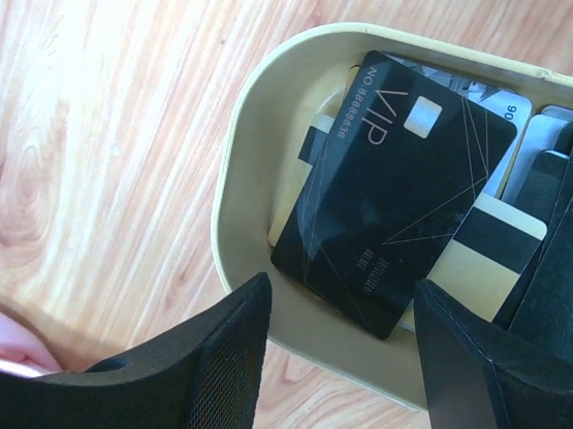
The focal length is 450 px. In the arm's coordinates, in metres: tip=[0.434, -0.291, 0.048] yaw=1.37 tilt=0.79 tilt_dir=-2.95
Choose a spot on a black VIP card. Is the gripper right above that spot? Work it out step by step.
Black VIP card: at (394, 200)
Going straight down, the gripper lands at: (351, 279)
Gap right in the picture: about 0.015 m
Gap up in the picture: about 0.030 m
Picture right, in the arm's axes = (cos(yaw), sin(yaw)) = (cos(1.37), sin(1.37)) = (0.199, 0.980)
Picture up, in the arm's axes = (-sin(yaw), cos(yaw)) = (-0.980, 0.199)
Move = gap right * picture right + gap up * picture up = 0.015 * (0.199, 0.980) + 0.030 * (-0.980, 0.199) = (-0.026, 0.021) m
Goal = tip + move = (0.434, -0.291) + (-0.026, 0.021) = (0.408, -0.270) m
Length of the move = sqrt((-0.026)^2 + 0.021^2) = 0.033 m
Lined up (within 0.02 m)? 0.033 >= 0.02, so no
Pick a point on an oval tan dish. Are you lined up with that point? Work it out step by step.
Oval tan dish: at (245, 174)
Going straight down, the gripper lands at: (351, 279)
Gap right in the picture: about -0.037 m
Gap up in the picture: about 0.036 m
Picture right, in the arm's axes = (cos(yaw), sin(yaw)) = (cos(1.37), sin(1.37)) = (0.199, 0.980)
Picture up, in the arm's axes = (-sin(yaw), cos(yaw)) = (-0.980, 0.199)
Move = gap right * picture right + gap up * picture up = -0.037 * (0.199, 0.980) + 0.036 * (-0.980, 0.199) = (-0.043, -0.029) m
Goal = tip + move = (0.434, -0.291) + (-0.043, -0.029) = (0.391, -0.320) m
Length of the move = sqrt((-0.043)^2 + (-0.029)^2) = 0.052 m
Lined up (within 0.02 m)? 0.052 >= 0.02, so no
